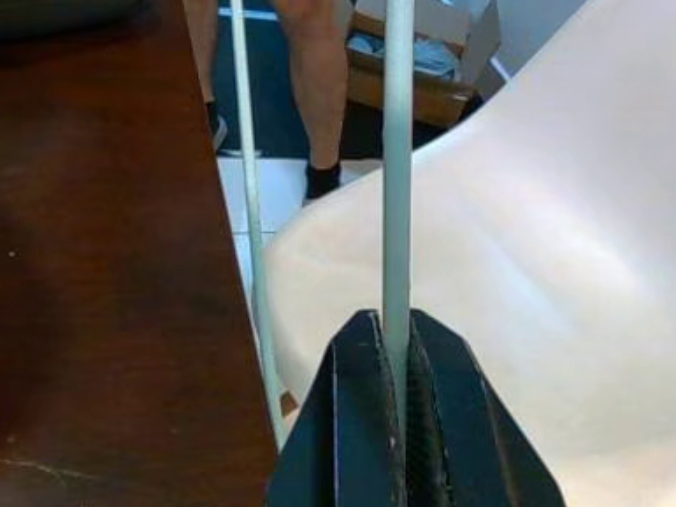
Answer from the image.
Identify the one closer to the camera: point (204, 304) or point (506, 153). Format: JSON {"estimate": "point (204, 304)"}
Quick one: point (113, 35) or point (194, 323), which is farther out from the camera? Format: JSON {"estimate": "point (113, 35)"}
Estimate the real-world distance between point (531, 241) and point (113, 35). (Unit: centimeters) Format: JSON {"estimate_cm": 58.5}
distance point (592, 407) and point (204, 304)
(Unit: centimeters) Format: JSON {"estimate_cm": 56.5}
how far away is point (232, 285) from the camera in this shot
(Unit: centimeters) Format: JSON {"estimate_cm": 23.7}
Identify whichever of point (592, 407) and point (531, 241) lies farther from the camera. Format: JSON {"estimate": "point (531, 241)"}
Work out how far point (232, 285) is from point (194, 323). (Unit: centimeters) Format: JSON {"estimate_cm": 2.1}
